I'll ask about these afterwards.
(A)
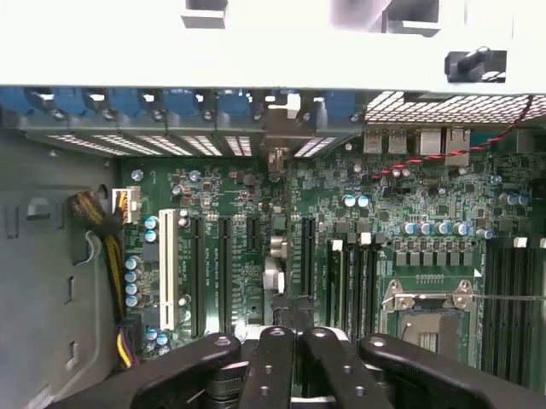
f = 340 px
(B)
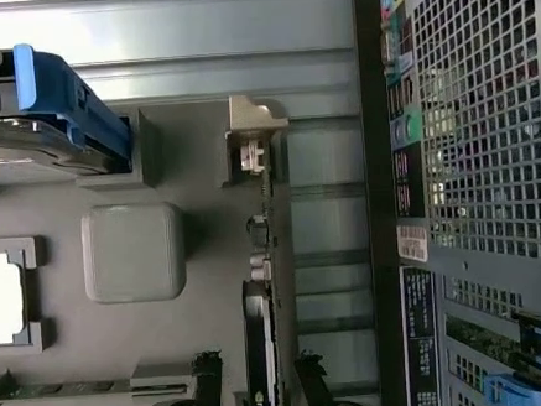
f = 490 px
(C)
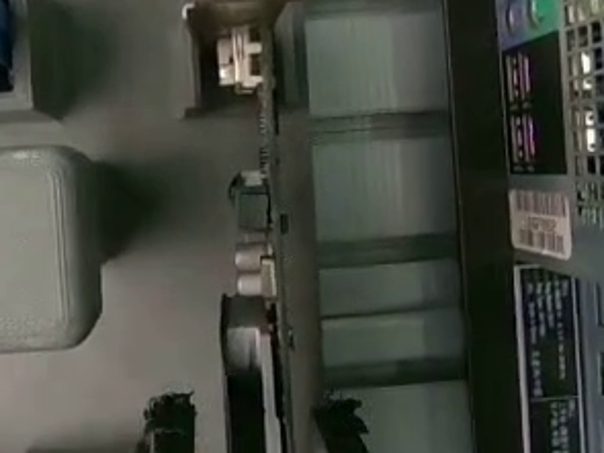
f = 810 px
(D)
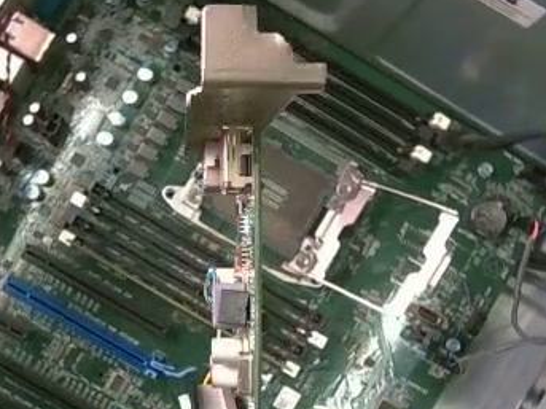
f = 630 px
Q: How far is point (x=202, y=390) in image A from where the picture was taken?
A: 96 millimeters from the camera.
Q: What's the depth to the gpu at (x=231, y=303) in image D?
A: It's 150 millimeters away.
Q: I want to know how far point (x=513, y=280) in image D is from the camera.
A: Depth: 375 millimeters.
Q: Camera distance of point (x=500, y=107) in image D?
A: Approximately 345 millimeters.
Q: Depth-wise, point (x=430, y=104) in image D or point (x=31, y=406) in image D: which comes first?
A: Pretty sure it's point (x=31, y=406) in image D.
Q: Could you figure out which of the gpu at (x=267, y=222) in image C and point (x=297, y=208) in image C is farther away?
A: The more distant is point (x=297, y=208) in image C.
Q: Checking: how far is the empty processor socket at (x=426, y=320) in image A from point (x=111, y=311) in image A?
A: Straight line: 236 millimeters.
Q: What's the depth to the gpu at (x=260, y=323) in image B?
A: Around 205 millimeters.
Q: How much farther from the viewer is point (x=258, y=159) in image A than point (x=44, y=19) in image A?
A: The gap is 155 millimeters.
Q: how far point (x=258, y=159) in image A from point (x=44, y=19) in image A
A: 165 millimeters
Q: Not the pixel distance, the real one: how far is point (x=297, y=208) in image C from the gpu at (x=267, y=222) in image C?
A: About 78 millimeters apart.
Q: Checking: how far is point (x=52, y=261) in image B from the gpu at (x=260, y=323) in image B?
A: Around 136 millimeters, point to point.
